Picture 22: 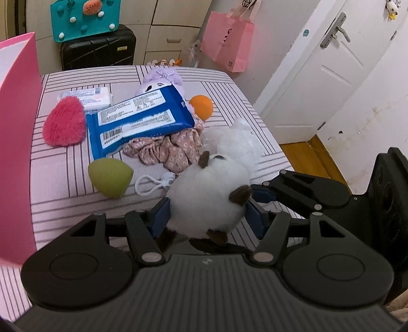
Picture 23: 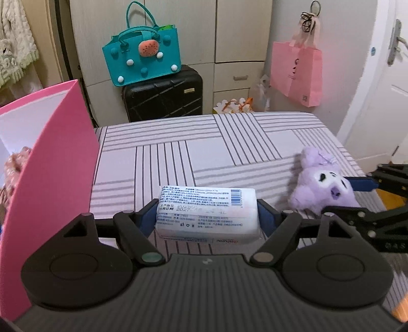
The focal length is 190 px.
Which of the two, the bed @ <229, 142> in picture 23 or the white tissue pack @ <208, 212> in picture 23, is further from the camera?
bed
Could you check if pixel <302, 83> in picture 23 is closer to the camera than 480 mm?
no
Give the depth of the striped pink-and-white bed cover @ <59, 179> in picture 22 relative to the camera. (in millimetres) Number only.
166
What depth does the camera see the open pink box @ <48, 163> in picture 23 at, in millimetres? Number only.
111
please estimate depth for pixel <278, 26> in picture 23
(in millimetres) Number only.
811
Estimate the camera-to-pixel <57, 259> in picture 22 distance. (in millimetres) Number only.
43
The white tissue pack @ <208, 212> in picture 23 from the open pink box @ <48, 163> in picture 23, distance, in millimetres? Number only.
130
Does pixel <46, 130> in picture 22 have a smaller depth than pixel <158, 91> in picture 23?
yes
